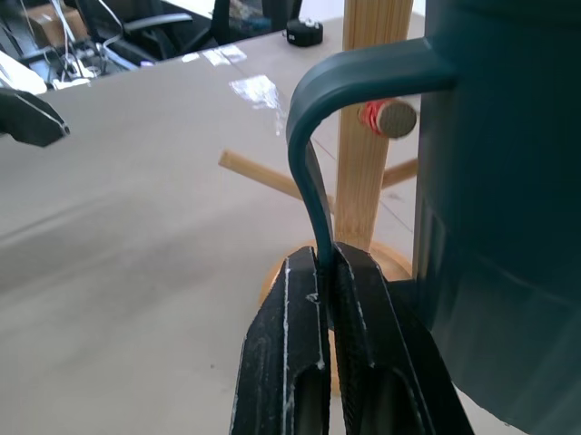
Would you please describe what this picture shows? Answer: A dark gripper is closed around part of a teal object beside a wooden stand on a pale tabletop, with office chairs and cables in the background.
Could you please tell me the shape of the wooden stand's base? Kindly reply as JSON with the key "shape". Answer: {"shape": "round"}
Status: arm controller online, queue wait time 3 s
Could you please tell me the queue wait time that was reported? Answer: The reported queue wait time is 3 s.
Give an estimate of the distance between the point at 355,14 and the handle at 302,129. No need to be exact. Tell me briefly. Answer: Roughly 76 millimetres.
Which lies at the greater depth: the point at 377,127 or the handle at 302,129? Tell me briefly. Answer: The more distant is the point at 377,127.
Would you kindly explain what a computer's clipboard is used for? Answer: A clipboard temporarily holds copied or cut data so that it can be pasted elsewhere.
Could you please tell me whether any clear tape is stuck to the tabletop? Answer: Yes, there is.
